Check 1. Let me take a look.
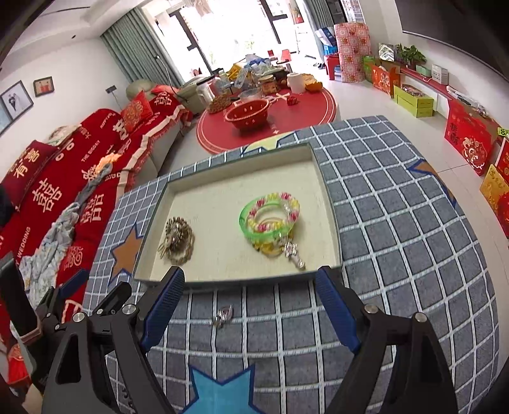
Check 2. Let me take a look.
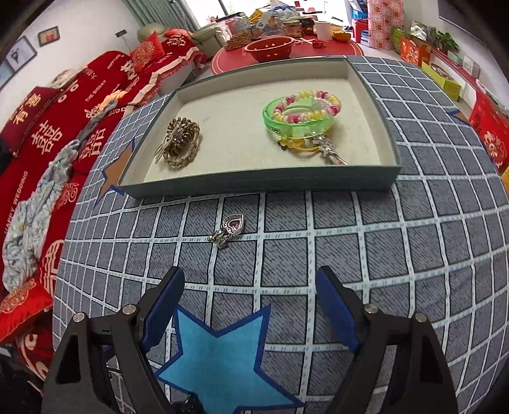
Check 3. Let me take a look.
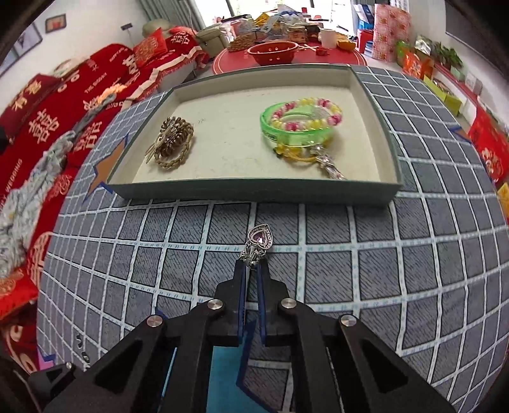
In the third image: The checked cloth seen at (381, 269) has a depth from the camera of 0.114 meters.
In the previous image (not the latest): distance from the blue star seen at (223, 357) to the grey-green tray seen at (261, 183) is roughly 0.143 meters
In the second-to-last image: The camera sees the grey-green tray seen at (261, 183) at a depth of 0.158 meters.
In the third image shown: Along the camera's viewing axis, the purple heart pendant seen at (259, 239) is 0.141 meters out.
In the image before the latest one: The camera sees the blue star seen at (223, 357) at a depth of 0.123 meters.
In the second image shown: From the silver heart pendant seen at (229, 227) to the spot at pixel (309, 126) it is 0.116 meters.
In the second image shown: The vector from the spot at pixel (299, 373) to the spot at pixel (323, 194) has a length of 0.141 meters.
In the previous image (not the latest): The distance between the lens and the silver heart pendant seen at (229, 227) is 0.163 meters.
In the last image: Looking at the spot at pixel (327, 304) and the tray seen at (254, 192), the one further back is the tray seen at (254, 192).
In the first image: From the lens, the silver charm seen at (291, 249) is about 0.224 meters away.
